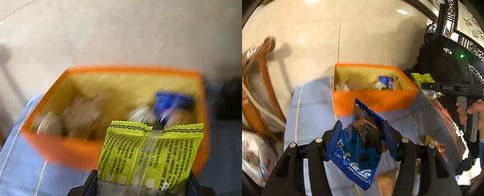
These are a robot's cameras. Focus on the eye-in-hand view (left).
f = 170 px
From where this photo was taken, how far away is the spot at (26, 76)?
Estimated at 54.7 cm.
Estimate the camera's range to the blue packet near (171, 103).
Estimated at 36.1 cm.
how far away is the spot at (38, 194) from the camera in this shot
Its depth is about 27.8 cm.
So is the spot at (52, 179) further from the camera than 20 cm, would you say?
Yes
